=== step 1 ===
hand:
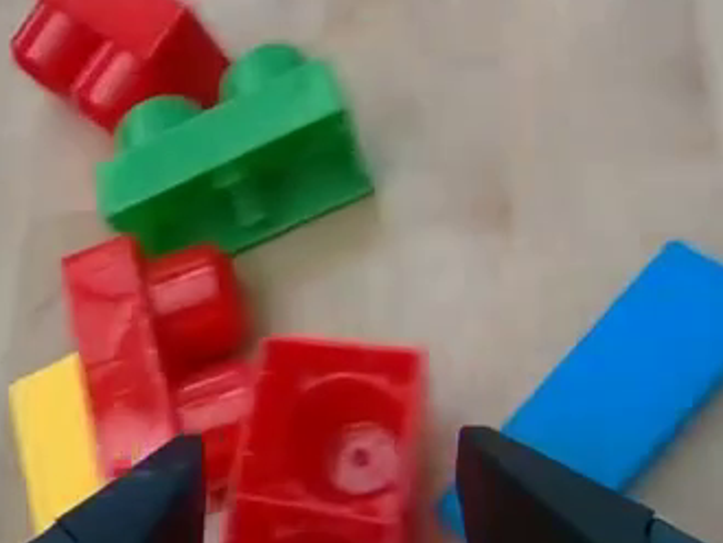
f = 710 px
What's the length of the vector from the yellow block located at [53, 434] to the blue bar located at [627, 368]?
12.9 centimeters
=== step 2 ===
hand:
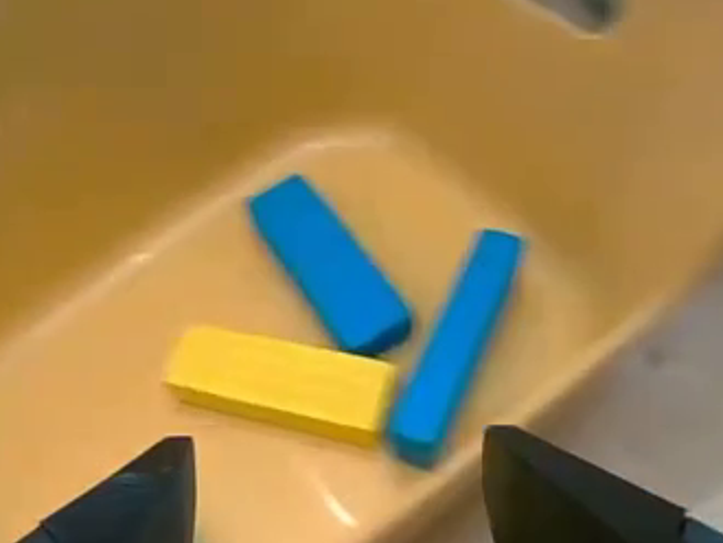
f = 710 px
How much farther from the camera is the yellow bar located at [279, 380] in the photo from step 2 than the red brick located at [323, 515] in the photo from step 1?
10.3 centimeters
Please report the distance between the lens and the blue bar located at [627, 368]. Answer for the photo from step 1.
13.8 centimeters
